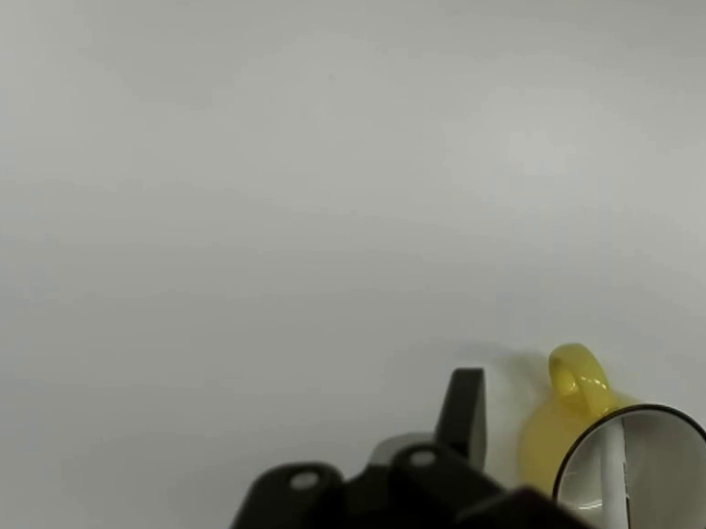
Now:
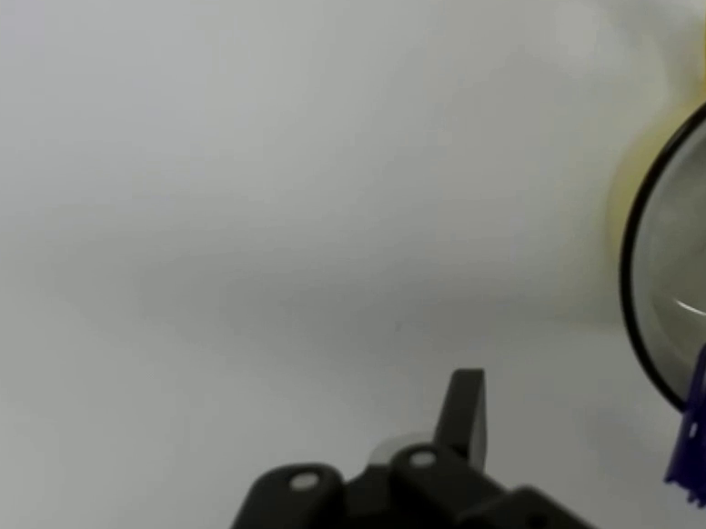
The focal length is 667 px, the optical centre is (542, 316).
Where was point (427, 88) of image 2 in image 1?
[401, 428]
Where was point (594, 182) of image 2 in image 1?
[505, 451]
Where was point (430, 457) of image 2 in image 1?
on the gripper
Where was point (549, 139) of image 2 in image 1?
hidden
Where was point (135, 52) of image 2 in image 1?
[219, 455]
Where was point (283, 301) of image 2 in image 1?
out of view
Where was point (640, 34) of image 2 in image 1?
[512, 371]
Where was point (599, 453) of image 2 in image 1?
out of view
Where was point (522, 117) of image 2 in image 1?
hidden
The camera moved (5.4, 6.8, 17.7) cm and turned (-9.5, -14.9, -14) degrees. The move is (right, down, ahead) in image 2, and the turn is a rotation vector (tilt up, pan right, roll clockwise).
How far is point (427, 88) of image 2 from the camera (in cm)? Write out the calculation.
Same point in image 1: (401, 428)
Lens distortion: small
Without the rotation = (401, 428) rotated by (9.5, 14.9, 14) degrees = (567, 300)
Disparity in y = 300 − 88 = 212 px
Pixels from centre = 300 − 316 = -16 px
Depth = (focal length × move down − pixels from centre × move ahead) ÷ disparity = (667 × 6.8 − (-16) × 17.7) ÷ 212 = (4535.6 − (-283.2)) ÷ 212 = 4818.8 ÷ 212 = 22.7 cm
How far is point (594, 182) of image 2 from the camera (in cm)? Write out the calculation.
Same point in image 1: (505, 451)
Lens distortion: small
Without the rotation = (505, 451) rotated by (9.5, 14.9, 14) degrees = (660, 349)
Disparity in y = 349 − 182 = 167 px
Pixels from centre = 349 − 316 = 33 px
Depth = (focal length × move down − pixels from centre × move ahead) ÷ disparity = (667 × 6.8 − 33 × 17.7) ÷ 167 = (4535.6 − 584.1) ÷ 167 = 3951.5 ÷ 167 = 23.7 cm
